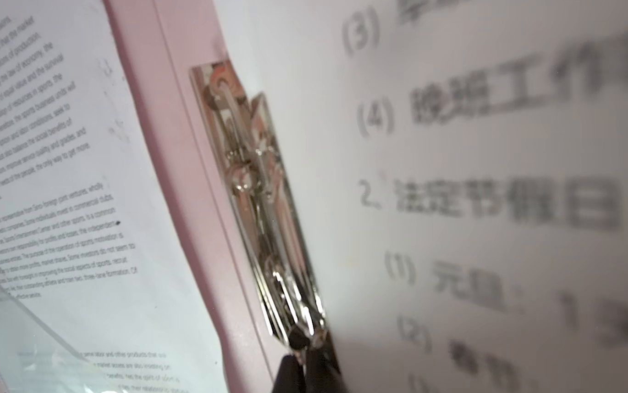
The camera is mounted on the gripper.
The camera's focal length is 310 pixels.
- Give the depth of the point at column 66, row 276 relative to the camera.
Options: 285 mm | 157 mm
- 157 mm
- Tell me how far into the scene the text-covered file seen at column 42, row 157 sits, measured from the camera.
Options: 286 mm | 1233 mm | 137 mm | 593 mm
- 137 mm
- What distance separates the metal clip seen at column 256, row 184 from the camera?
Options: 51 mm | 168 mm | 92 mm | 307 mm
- 92 mm
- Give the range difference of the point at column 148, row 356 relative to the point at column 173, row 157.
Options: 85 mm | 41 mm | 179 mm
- 41 mm
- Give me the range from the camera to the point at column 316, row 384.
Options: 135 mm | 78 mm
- 78 mm
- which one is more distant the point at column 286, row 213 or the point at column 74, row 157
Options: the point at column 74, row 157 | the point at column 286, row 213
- the point at column 74, row 157
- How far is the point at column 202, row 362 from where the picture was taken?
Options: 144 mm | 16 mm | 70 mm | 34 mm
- 144 mm
